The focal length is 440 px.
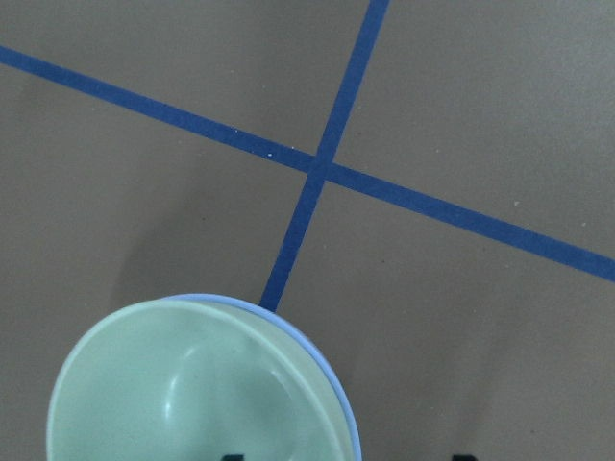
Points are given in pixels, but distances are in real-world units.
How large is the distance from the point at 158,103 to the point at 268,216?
9.3 cm

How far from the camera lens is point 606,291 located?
0.211m

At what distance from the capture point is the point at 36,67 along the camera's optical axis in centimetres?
27.0

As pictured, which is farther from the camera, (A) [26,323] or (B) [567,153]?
(A) [26,323]

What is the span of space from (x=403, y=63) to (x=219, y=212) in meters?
0.126

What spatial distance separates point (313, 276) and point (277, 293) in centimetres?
2.2

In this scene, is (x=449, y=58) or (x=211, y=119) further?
(x=211, y=119)

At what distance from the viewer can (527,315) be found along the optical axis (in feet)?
0.709

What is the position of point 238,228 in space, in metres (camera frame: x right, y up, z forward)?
(-0.038, 0.000, 0.243)

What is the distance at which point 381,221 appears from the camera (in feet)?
0.755

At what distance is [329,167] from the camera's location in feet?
0.775

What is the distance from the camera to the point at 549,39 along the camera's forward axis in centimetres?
22.0

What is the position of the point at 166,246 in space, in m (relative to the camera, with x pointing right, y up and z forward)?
(-0.079, -0.010, 0.250)

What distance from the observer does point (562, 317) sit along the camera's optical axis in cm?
21.3

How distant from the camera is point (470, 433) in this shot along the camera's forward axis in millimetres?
218

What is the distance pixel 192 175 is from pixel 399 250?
121mm

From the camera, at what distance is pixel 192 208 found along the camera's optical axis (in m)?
0.248

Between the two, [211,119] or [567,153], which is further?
[211,119]

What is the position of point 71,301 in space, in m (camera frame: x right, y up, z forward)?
(-0.138, -0.042, 0.258)

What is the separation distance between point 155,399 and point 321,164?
0.479 ft
